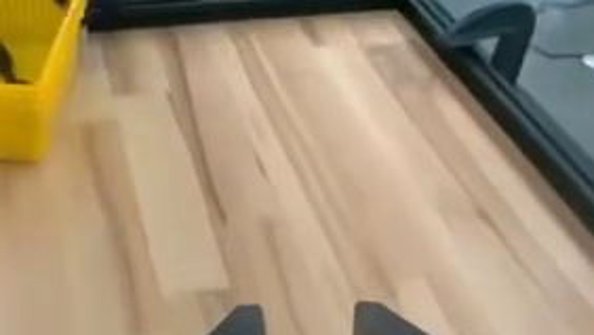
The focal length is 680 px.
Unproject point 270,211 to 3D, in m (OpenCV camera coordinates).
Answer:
(-0.018, 0.030, 0.453)

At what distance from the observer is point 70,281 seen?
15.32 inches

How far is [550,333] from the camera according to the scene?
0.404 m

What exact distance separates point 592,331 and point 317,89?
0.917 feet

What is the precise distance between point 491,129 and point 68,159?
32.7 centimetres

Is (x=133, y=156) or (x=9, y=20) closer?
(x=133, y=156)

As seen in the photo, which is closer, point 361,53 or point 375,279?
point 375,279

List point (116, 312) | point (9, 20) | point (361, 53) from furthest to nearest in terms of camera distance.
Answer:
point (361, 53), point (9, 20), point (116, 312)

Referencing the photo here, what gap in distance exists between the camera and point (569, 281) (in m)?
0.440

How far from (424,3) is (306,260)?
1.161ft

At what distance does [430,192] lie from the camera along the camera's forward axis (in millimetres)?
488

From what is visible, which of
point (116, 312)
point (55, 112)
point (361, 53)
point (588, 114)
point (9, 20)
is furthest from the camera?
point (588, 114)

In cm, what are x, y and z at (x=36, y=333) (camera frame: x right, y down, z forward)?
(-14.3, 9.1, 35.8)

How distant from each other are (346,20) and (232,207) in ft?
0.952

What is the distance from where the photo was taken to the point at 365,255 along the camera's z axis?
0.433 metres

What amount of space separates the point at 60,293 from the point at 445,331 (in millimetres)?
224

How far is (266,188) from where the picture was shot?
47.1cm

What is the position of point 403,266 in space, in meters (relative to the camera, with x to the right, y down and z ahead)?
(0.066, 0.063, 0.431)

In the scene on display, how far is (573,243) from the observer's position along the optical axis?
466 millimetres

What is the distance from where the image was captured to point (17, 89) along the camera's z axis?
40.8 cm

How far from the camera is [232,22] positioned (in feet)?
2.115

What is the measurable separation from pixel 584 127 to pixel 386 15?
1605 mm

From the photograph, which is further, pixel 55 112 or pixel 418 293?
pixel 55 112
